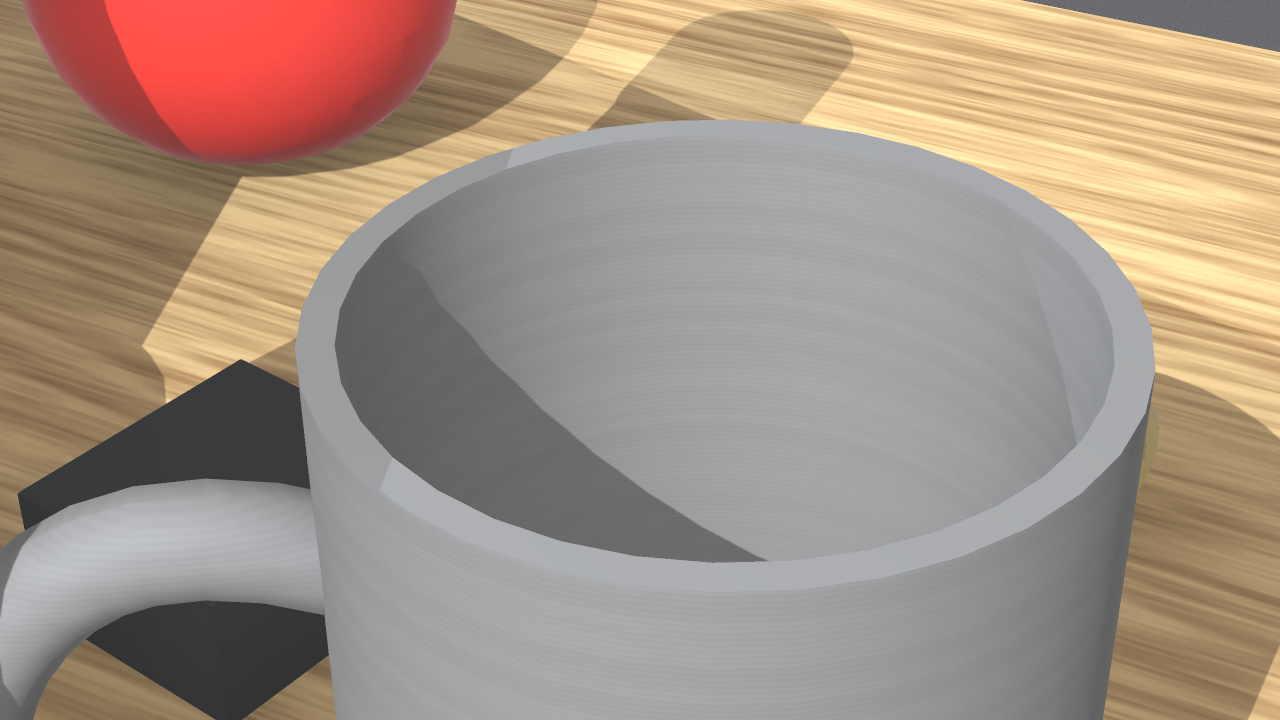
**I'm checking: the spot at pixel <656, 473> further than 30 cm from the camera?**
no

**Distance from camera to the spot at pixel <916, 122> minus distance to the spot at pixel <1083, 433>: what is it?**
Seen from the camera, the spot at pixel <916, 122> lies further off than the spot at pixel <1083, 433> by about 23.6 cm.

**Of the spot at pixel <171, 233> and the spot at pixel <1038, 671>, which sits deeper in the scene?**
Between the spot at pixel <171, 233> and the spot at pixel <1038, 671>, the one lying at greater depth is the spot at pixel <171, 233>.

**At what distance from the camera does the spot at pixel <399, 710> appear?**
The distance between the lens and the spot at pixel <399, 710> is 16.4 cm.

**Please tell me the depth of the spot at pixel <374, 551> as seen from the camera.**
From the viewpoint of this photo, the spot at pixel <374, 551> is 15.7 cm away.

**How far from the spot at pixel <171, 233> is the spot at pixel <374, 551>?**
A straight line from the spot at pixel <374, 551> to the spot at pixel <171, 233> would be 23.8 cm long.

